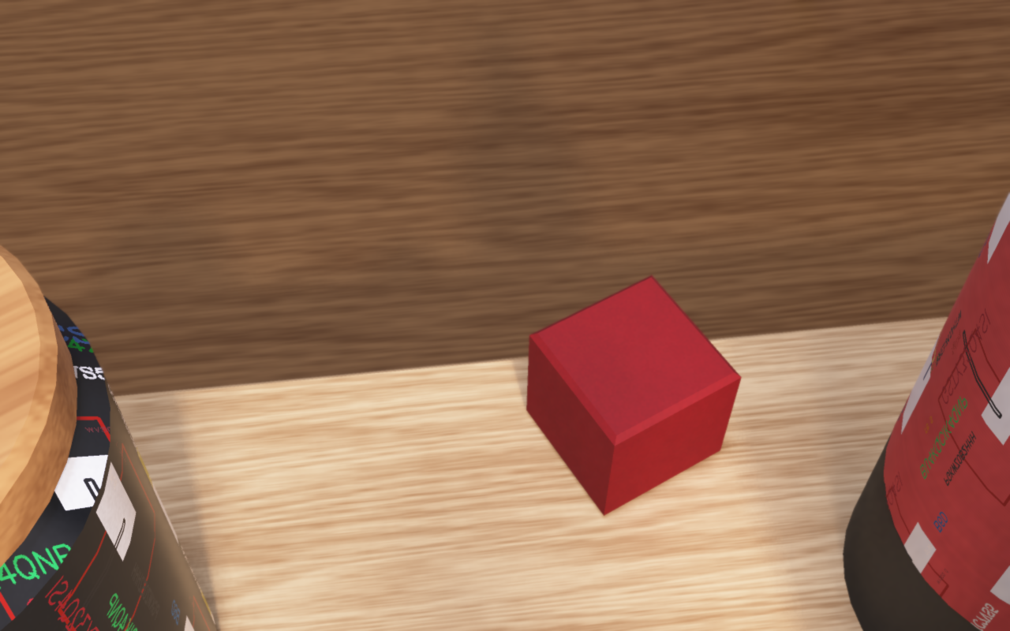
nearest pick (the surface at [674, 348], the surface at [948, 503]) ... The surface at [948, 503]
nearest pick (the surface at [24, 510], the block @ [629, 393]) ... The surface at [24, 510]
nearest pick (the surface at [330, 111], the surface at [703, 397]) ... The surface at [703, 397]
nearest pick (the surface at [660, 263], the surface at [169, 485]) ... The surface at [169, 485]
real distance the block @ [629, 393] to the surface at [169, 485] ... 121 mm
